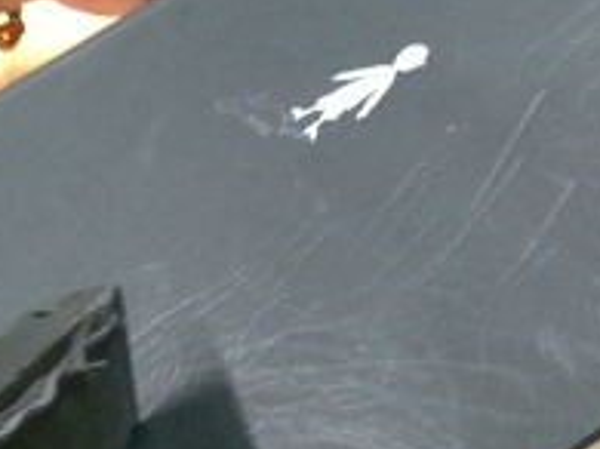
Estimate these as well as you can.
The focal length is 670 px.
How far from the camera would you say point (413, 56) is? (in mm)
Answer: 140 millimetres.
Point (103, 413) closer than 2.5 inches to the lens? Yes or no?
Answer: No.
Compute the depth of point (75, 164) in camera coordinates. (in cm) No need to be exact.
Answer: 13 centimetres.
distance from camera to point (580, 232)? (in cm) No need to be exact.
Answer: 8 centimetres.
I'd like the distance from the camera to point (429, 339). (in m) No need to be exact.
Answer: 0.08 metres.
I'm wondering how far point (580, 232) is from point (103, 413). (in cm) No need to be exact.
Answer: 6 centimetres.
